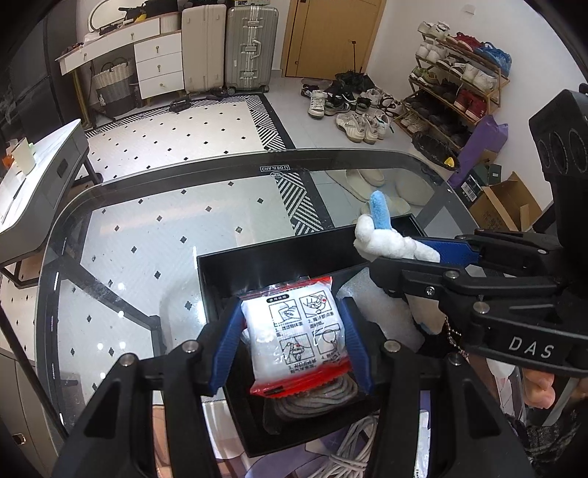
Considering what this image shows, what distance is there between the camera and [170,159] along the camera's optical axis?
896mm

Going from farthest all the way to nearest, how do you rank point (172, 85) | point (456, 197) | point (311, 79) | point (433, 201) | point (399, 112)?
point (311, 79)
point (399, 112)
point (172, 85)
point (433, 201)
point (456, 197)

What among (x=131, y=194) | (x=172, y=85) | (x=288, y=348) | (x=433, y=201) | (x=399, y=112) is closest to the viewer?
(x=288, y=348)

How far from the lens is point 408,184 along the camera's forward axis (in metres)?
0.392

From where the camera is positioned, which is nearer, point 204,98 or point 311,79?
point 204,98

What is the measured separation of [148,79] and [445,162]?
186.5 centimetres

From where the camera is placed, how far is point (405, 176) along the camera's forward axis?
0.395 metres

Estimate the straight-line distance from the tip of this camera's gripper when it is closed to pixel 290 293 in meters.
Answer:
0.015

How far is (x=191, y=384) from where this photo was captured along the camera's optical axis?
0.057 m

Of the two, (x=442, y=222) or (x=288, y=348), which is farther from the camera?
(x=442, y=222)

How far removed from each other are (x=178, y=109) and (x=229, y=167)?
1357 millimetres

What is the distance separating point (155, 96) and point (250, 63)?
75.3cm

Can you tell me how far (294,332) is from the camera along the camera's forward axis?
0.104 meters

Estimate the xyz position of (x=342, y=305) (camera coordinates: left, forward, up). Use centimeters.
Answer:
(-2.6, 11.1, -3.1)

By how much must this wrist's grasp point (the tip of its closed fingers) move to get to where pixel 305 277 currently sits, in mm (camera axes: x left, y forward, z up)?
(-12, 68, 5)

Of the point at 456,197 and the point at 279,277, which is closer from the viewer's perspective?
the point at 279,277

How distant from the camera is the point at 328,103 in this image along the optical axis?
50.38 inches

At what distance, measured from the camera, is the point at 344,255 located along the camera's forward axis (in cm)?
19.0

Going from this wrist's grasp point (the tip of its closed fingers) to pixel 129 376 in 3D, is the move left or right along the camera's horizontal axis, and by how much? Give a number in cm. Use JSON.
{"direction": "left", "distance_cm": 5.6}

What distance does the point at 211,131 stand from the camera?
1.054 metres

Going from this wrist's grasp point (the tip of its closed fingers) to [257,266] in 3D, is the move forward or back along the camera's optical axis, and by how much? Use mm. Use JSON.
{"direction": "forward", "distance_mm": 26}

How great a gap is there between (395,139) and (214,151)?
45.69 inches

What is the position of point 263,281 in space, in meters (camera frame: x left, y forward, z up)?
(0.023, 0.178, -0.030)

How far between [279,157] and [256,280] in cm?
20.2

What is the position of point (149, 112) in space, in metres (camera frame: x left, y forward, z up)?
(1.017, 1.161, 0.936)

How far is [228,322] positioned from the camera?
0.094 m
